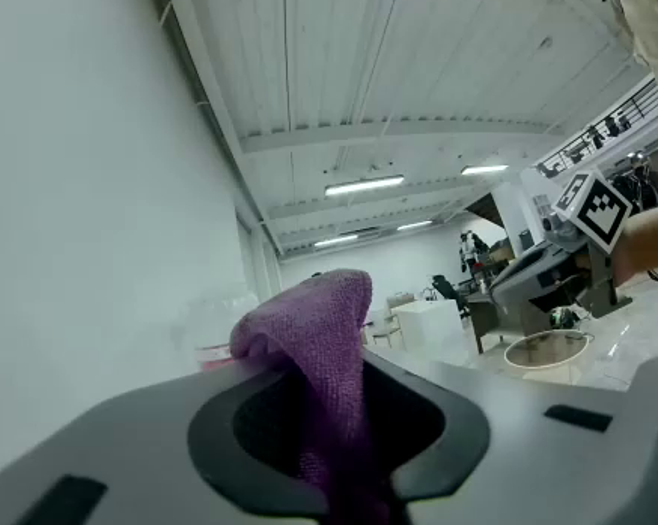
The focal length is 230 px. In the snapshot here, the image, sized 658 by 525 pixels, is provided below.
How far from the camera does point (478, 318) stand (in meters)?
2.481

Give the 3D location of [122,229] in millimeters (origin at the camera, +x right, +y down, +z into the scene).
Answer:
(-635, -82, 556)

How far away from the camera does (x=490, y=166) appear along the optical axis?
3046mm

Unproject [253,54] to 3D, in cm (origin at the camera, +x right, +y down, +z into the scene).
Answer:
(-52.8, -139.9, 113.0)

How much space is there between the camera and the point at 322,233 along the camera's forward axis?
4431mm

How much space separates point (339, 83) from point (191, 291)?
72.92 inches

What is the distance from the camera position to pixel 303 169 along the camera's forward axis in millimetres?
2614

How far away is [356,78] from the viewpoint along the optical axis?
1505 millimetres

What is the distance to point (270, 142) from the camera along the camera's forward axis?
1.940 meters

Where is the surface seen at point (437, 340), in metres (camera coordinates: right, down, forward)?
(1.668, 1.251, 3.317)

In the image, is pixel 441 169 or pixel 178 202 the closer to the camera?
pixel 178 202

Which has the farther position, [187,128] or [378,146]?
[378,146]

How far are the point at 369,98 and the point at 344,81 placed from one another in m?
0.337

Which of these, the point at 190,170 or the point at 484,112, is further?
the point at 484,112

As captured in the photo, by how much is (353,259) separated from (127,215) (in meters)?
4.287

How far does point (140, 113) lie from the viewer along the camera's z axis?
64.1cm

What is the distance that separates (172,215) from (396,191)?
3.538 meters

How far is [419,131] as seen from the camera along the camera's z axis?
212.0 centimetres

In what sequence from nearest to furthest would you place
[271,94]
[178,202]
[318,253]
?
1. [178,202]
2. [271,94]
3. [318,253]

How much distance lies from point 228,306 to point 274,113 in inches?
69.42

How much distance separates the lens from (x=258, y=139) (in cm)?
193.0

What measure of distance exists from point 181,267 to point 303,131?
171.5cm

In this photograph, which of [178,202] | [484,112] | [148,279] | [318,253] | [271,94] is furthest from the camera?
[318,253]
